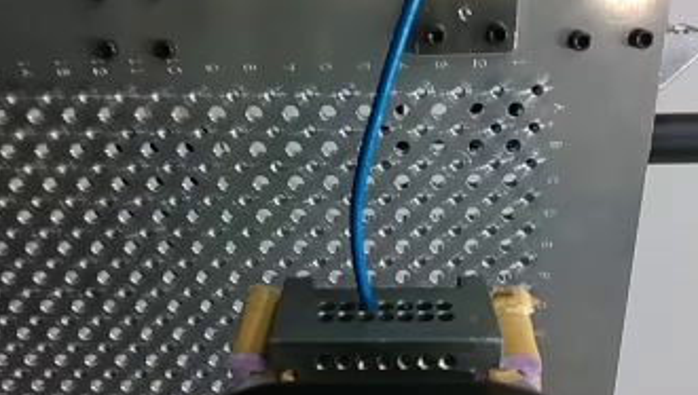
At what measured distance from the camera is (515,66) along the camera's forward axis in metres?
0.326

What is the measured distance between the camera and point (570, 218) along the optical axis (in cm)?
35.2

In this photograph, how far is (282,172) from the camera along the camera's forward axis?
14.10 inches

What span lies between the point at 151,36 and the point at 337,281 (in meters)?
0.169

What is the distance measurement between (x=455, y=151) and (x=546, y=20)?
0.262 ft

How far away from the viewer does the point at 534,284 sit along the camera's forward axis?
36.8 cm

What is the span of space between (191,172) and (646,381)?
332mm

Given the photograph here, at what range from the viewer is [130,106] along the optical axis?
353mm

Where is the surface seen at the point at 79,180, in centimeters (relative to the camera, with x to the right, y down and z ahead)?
(-15.3, -0.9, 37.1)

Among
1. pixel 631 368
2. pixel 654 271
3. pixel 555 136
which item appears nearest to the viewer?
pixel 555 136

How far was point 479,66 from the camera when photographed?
12.90 inches

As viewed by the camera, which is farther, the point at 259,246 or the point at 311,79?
the point at 259,246

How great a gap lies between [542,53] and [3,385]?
0.396m

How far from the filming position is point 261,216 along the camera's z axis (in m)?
0.370

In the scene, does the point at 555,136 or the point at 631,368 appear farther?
the point at 631,368

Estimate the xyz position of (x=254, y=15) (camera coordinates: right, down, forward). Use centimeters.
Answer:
(-4.8, -9.2, 33.0)

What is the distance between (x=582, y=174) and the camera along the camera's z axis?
34.3cm

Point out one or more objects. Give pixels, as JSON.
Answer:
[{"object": "dark connector", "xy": [383, 332]}]
